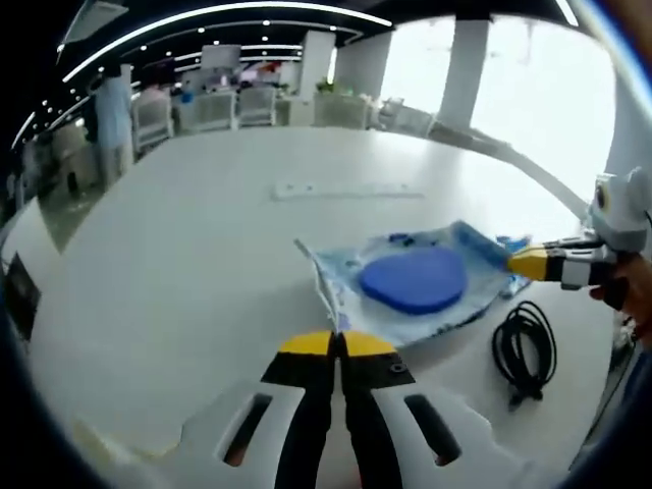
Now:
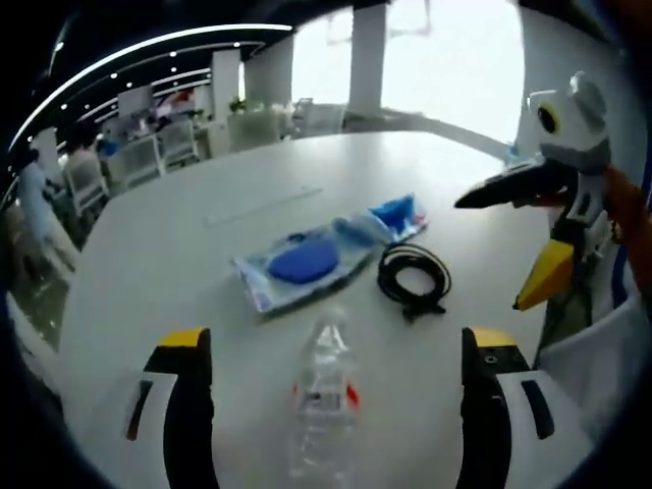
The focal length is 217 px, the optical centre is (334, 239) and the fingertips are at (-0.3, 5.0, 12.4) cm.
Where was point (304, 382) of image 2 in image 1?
out of view
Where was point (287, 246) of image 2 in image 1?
[386, 249]
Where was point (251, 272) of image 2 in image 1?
[331, 280]
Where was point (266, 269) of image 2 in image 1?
[355, 279]
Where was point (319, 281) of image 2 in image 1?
[442, 314]
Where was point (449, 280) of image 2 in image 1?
[554, 366]
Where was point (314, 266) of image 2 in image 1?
[432, 288]
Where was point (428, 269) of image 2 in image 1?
[538, 343]
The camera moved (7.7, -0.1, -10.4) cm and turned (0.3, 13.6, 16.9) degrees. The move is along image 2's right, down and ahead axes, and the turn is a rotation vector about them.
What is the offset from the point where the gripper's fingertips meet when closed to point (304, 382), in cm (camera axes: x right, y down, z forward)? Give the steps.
Same point in image 1: out of view, so can't triangulate
Estimated depth ~ 14.2 cm
Right of the camera ~ -2.4 cm
Down from the camera ~ 11.3 cm
Offset = (right, down, depth) - fingertips = (-2.4, 11.3, 14.2) - (-0.3, 5.0, 12.4) = (-2.1, 6.3, 1.8) cm
Between the fingers? no
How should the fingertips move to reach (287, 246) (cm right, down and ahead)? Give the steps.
Same point in image 1: (386, 249)
Lens distortion: small
Without the rotation = (386, 249) rotated by (-0.3, -13.6, -16.9) degrees = (335, 242)
Disparity in x = 335 - 287 = 48 px
Pixels from centre = 335 - 334 = 1 px
Depth = (focal length * move right - pixels from centre * move ahead) / disparity = (217 * 7.7 - 1 * (-10.4)) / 48 = (1670.9 - (-10.4)) / 48 = 1681.3 / 48 = 35.0 cm
Right of the camera = (x - centre x) * depth / focal length = (287 - 334) * 35.0 / 217 = -7.6 cm
Down from the camera = (y - centre y) * depth / focal length = (246 - 239) * 35.0 / 217 = 1.1 cm
Offset = (right, down, depth) - fingertips = (-7.6, 1.1, 35.0) - (-0.3, 5.0, 12.4) = (-7.3, -3.9, 22.6) cm
Between the fingers? no
